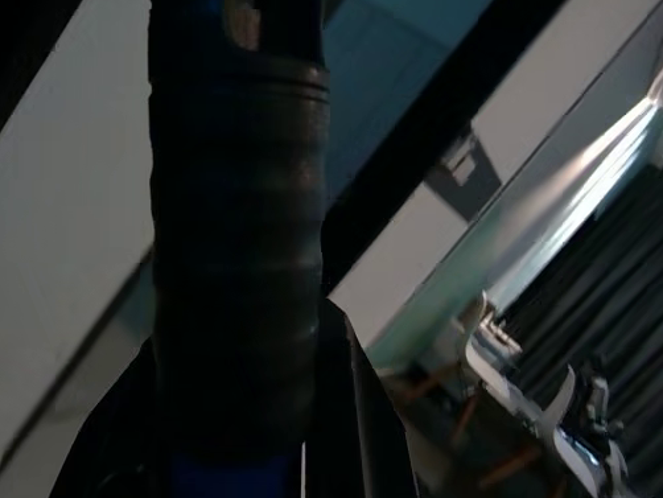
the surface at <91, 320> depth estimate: 831 mm.
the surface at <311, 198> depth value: 69 mm.
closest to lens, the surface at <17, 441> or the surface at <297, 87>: The surface at <297, 87>.
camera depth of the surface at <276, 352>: 68 mm.
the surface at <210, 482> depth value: 69 mm.
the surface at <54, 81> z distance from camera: 544 mm.
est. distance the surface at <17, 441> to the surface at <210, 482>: 998 mm.
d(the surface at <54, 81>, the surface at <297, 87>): 581 mm.
